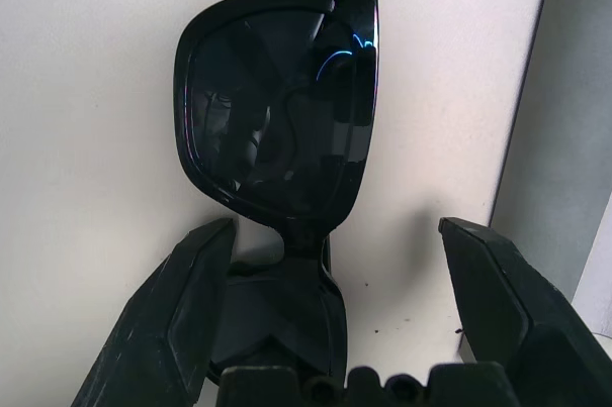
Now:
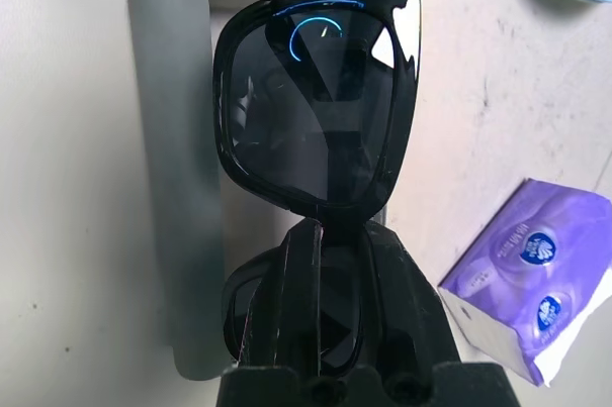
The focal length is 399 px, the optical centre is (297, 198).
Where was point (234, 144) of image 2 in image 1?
moved
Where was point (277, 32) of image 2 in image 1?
moved
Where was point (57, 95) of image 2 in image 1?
[454, 70]
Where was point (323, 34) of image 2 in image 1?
moved
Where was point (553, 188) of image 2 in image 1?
out of view
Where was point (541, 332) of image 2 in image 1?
out of view
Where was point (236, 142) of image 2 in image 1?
moved
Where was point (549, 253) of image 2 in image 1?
out of view
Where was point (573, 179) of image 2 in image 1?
out of view
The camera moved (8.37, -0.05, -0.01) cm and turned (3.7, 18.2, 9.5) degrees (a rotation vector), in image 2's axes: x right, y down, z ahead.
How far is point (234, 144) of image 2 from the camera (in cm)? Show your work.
In image 1: it moved, so can't triangulate
Depth by eye ≈ 10.9 cm
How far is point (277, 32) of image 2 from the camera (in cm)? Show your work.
In image 1: it moved, so can't triangulate
Depth by eye ≈ 9.9 cm
